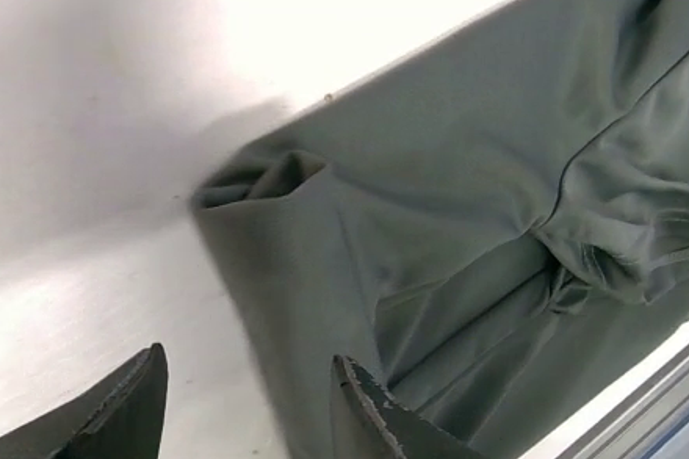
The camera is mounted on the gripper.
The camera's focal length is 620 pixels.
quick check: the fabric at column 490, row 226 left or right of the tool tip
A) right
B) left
A
